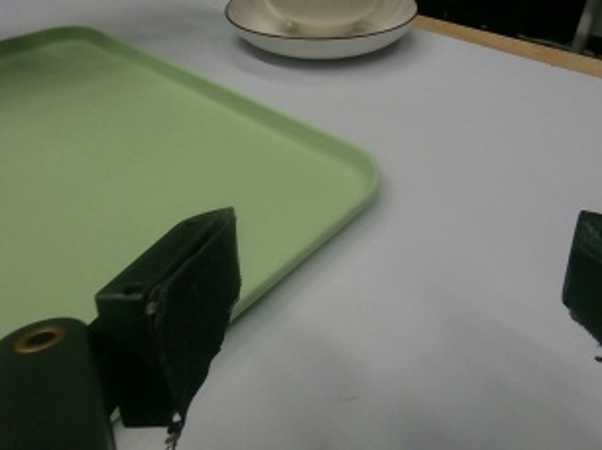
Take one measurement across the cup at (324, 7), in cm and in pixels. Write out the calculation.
True size ≈ 8.9 cm
Endpoints: (272, 7), (372, 7)
Size in pixels = 372 − 272 = 100 px
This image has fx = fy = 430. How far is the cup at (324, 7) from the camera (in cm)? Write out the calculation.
Distance from the camera = focal length × true size / size in pixels = 430 × 8.9 / 100 = 38.3 cm
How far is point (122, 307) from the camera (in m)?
0.061
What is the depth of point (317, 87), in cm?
34.9
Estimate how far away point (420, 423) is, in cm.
15.4
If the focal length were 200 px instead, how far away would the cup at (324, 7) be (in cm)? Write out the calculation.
Distance from the camera = focal length × true size / size in pixels = 200 × 8.9 / 100 = 17.8 cm
